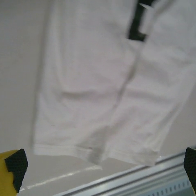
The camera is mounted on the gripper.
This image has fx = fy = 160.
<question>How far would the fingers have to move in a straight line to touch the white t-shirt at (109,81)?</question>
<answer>about 160 millimetres</answer>
